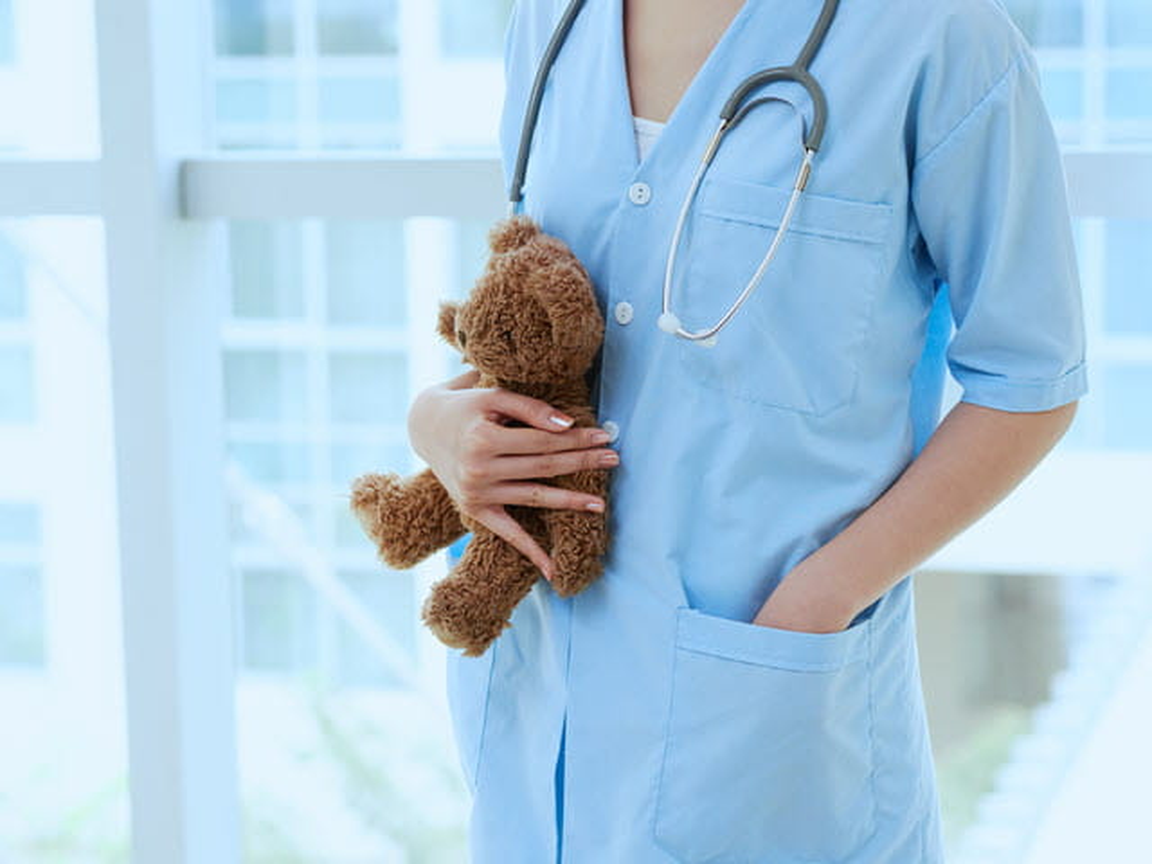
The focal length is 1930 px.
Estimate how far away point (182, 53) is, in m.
1.58
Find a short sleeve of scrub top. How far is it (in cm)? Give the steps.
Pixel: (1007, 251)
Opposite edges: (992, 85), (1025, 409)
Span in the image = √((1025 − 992)² + (409 − 85)²) = 326 px
Physical span ≈ 18.8 cm
Distance = focal length × physical span ÷ span in the image = 1930 × 18.8 ÷ 326 = 111.3 cm
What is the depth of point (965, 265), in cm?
112.8
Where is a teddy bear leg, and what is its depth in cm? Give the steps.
Pixel: (479, 594)
Opposite edges: (443, 641), (513, 548)
Span in the image = √((513 − 443)² + (641 − 548)²) = 116 px
Physical span ≈ 7.3 cm
Distance = focal length × physical span ÷ span in the image = 1930 × 7.3 ÷ 116 = 121.5 cm
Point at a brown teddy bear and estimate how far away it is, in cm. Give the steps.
Pixel: (535, 360)
Opposite edges: (459, 645), (546, 234)
Span in the image = √((546 − 459)² + (645 − 234)²) = 420 px
Physical span ≈ 25.6 cm
Distance = focal length × physical span ÷ span in the image = 1930 × 25.6 ÷ 420 = 117.6 cm
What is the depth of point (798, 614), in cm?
113.5
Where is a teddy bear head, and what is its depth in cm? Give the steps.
Pixel: (526, 310)
Opposite edges: (526, 382), (528, 216)
Span in the image = √((528 − 526)² + (382 − 216)²) = 166 px
Physical span ≈ 9.9 cm
Distance = focal length × physical span ÷ span in the image = 1930 × 9.9 ÷ 166 = 115.1 cm
